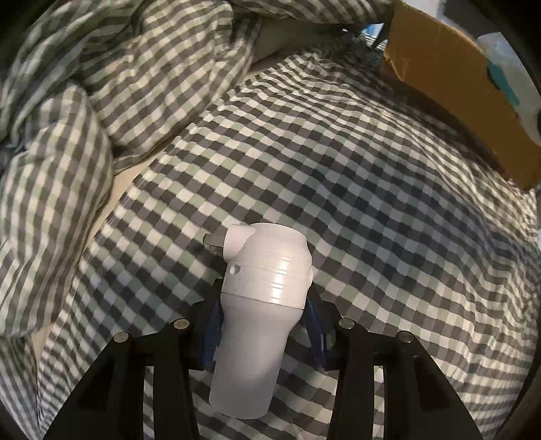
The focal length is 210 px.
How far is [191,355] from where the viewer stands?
5.9cm

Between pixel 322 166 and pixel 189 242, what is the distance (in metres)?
0.114

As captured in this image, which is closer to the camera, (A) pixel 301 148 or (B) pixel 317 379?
(B) pixel 317 379

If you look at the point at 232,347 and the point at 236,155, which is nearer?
the point at 232,347

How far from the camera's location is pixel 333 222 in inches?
5.48

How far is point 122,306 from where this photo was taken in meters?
0.108

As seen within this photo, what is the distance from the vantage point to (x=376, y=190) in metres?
0.150

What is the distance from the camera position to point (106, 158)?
0.131m

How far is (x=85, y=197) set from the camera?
113 millimetres

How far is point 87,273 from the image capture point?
4.43 inches

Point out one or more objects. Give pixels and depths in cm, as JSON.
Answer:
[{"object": "checked bed sheet", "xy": [338, 169], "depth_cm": 15.7}]

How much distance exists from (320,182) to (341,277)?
0.071 metres

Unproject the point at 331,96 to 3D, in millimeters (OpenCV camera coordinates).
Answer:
(72, -145, 206)

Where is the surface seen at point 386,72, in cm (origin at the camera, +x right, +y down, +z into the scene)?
(15.7, -20.0, 19.5)

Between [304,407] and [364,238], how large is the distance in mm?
116

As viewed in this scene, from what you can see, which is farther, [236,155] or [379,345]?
[236,155]

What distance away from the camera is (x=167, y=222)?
0.439 ft

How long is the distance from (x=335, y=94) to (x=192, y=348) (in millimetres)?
264
